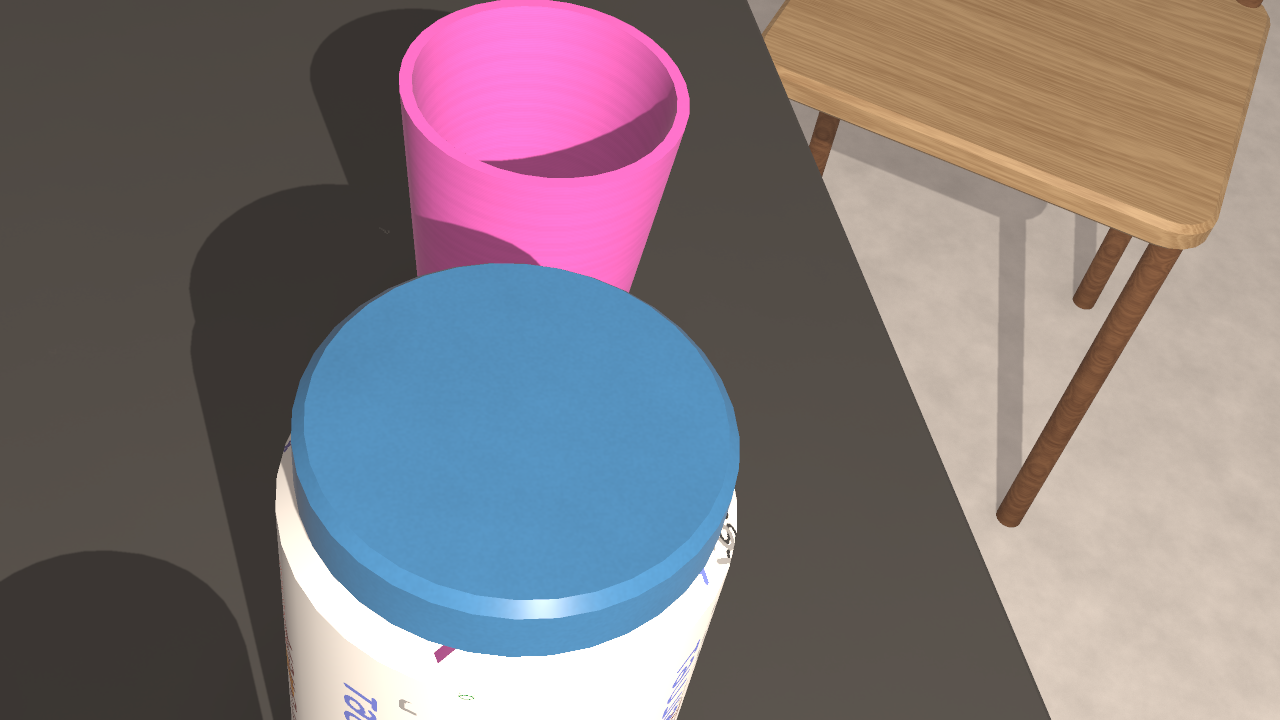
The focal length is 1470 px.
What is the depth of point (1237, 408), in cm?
177.3
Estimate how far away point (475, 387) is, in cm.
23.6
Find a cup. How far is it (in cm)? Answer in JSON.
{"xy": [539, 122], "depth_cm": 39.1}
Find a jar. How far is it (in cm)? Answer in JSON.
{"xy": [503, 504], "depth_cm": 22.2}
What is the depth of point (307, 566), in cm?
23.1
